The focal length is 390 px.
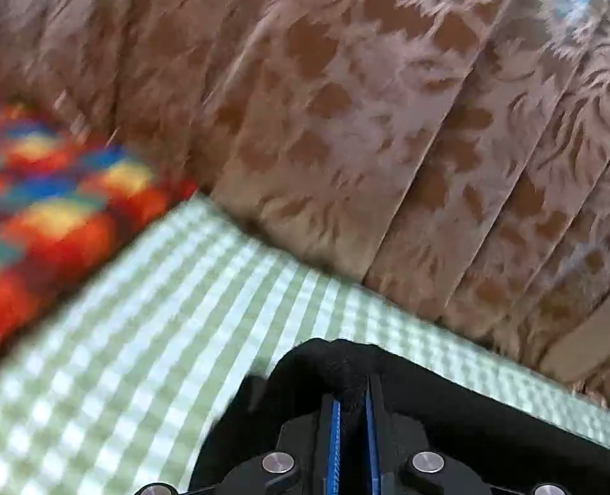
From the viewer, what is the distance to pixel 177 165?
505 mm

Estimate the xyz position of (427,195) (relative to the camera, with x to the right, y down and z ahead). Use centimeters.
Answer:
(13.5, -6.0, 42.1)

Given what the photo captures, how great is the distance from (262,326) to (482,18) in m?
0.379

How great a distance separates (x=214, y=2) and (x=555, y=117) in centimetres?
39.1

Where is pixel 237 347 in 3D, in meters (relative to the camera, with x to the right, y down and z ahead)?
(-0.063, 0.090, 0.348)

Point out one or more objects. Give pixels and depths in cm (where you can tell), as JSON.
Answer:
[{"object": "black pants", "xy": [512, 437]}, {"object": "green checked bed sheet", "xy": [53, 437], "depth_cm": 20.0}]

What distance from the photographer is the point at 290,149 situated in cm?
42.3

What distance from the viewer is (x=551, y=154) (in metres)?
0.356

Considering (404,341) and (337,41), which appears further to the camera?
(404,341)

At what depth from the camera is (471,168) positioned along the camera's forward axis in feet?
1.277

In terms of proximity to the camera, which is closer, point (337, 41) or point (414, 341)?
point (337, 41)

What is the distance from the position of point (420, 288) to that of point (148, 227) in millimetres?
339

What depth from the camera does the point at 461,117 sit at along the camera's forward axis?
374mm

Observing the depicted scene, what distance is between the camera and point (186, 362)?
31.0 cm

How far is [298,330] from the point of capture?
1.307 feet

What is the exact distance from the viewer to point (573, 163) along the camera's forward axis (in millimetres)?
345

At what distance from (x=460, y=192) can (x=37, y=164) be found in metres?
0.463

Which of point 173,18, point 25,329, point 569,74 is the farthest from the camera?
point 173,18
